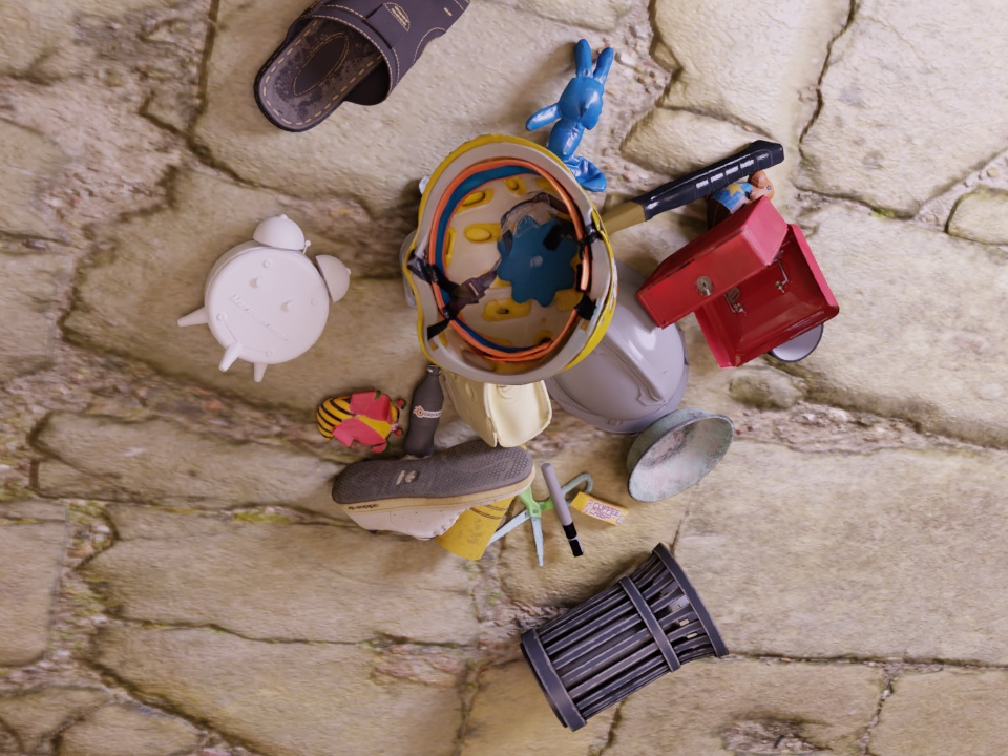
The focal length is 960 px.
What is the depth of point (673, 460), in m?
1.20
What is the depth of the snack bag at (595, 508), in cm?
124.8
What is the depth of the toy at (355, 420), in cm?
110.1
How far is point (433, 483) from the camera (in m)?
1.06
